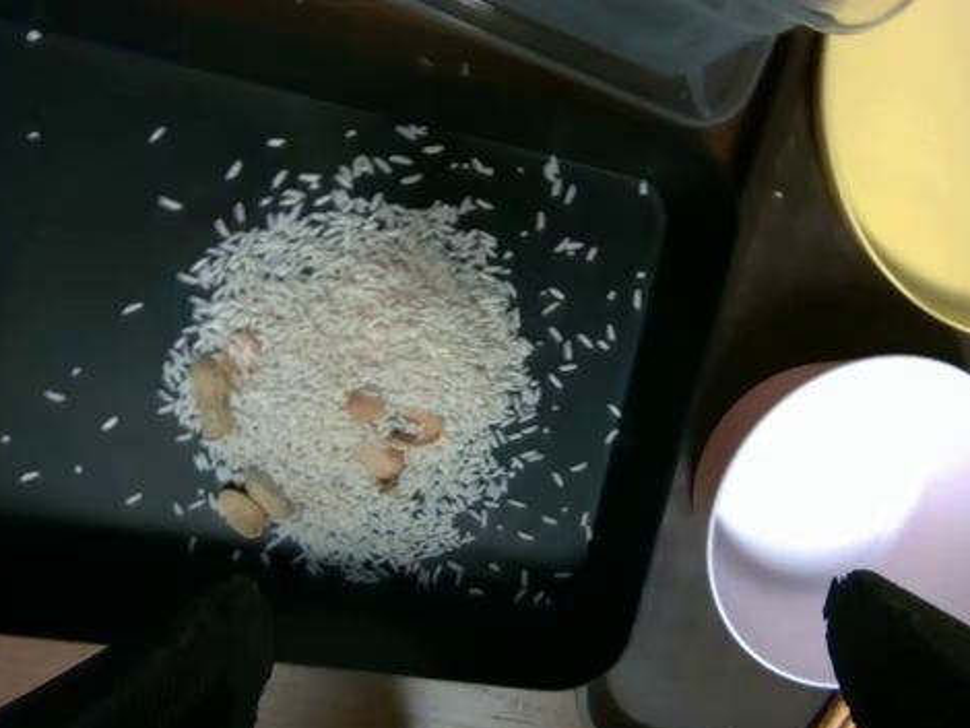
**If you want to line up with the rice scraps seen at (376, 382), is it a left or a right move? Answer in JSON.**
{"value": "left"}

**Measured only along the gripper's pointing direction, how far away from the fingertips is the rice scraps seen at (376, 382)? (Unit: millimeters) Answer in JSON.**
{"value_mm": 135}

